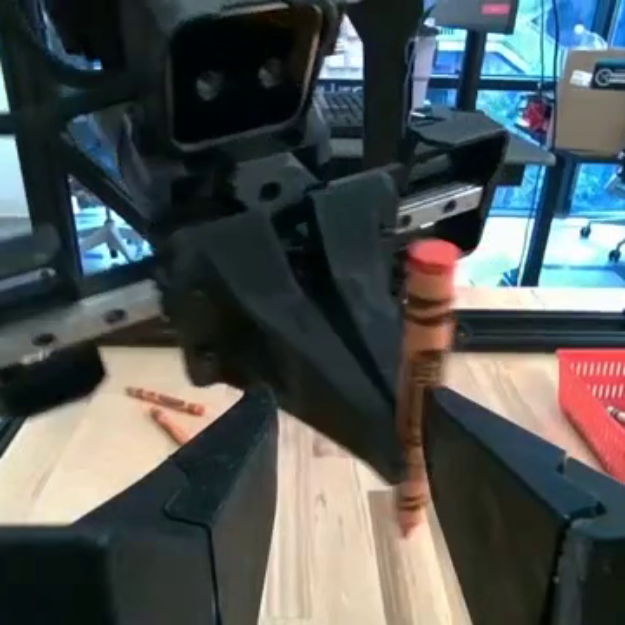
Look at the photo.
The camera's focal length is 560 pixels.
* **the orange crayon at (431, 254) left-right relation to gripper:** right
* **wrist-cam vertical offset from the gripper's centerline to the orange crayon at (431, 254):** up: 3.1 cm
